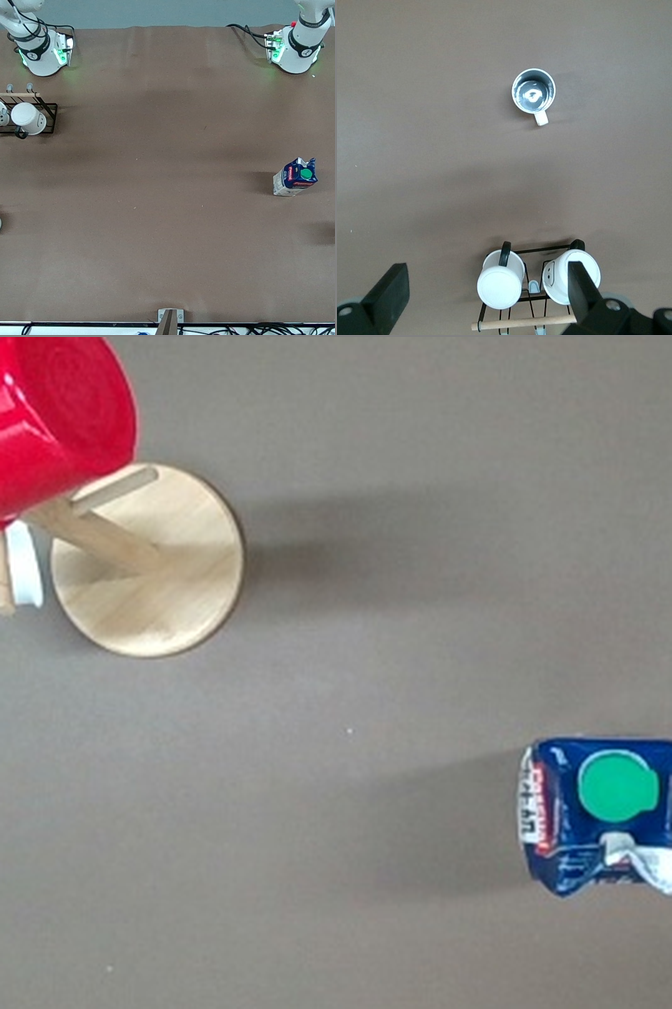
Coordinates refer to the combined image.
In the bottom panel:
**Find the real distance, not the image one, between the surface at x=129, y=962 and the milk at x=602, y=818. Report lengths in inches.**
14.6

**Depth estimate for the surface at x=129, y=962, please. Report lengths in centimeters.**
65.8

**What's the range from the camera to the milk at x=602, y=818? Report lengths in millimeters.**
425

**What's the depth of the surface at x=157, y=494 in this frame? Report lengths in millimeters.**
664

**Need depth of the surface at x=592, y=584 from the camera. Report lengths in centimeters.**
62.4

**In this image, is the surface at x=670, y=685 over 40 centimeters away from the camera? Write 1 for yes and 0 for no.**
1

